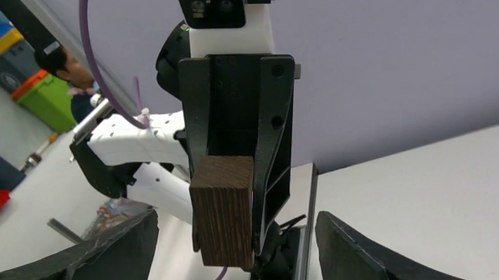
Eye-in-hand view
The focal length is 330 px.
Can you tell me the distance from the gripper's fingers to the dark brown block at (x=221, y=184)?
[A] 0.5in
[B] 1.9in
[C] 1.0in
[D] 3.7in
C

